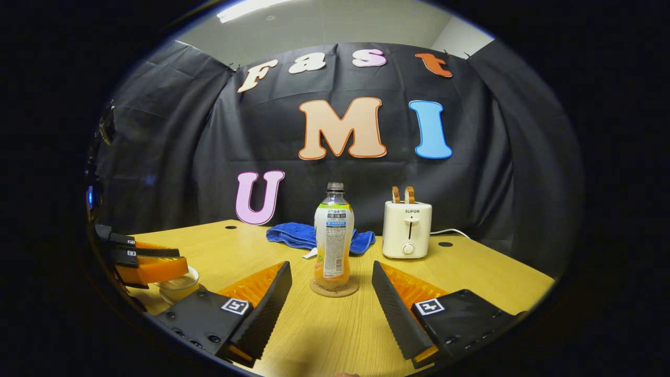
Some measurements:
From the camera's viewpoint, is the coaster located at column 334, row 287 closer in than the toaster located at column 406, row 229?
Yes

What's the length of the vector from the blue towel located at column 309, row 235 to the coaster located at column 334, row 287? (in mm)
332 mm

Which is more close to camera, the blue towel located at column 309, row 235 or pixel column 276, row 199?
The blue towel located at column 309, row 235

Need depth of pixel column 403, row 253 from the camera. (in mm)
394 mm

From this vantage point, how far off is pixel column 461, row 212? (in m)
0.559 m

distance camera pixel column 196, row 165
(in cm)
75.9 cm

